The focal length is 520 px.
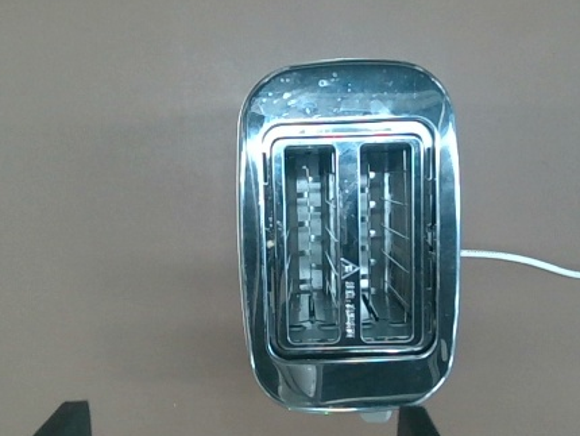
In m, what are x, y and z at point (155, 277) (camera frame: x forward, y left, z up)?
(0.551, 0.142, -0.063)

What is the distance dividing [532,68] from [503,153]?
3.50 inches

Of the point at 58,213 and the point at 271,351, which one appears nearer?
the point at 271,351

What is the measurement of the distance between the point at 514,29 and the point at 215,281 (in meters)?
0.399

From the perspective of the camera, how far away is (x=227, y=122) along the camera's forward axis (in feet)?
1.762

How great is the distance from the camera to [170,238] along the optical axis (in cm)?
54.7

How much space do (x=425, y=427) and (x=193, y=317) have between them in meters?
0.446

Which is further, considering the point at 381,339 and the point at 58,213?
the point at 58,213

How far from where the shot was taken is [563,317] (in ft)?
1.802

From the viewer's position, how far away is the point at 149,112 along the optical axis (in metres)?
0.537

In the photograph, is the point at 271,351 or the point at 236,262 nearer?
the point at 271,351

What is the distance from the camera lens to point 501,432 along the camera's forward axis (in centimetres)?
56.0

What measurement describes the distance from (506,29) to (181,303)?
17.14 inches

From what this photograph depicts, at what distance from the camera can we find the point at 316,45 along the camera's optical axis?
1.738 feet

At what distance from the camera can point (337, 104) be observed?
13.88 inches

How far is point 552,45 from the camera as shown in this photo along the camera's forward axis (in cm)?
52.7

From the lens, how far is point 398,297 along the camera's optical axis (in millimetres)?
417

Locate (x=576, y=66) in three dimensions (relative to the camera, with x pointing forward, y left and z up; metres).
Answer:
(0.528, -0.289, 0.152)

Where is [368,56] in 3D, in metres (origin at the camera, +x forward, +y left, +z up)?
(0.530, -0.080, 0.163)

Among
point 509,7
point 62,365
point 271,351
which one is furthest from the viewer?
point 62,365

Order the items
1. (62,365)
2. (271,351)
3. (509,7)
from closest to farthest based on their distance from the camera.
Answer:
(271,351)
(509,7)
(62,365)

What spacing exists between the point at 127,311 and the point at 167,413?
0.398 feet
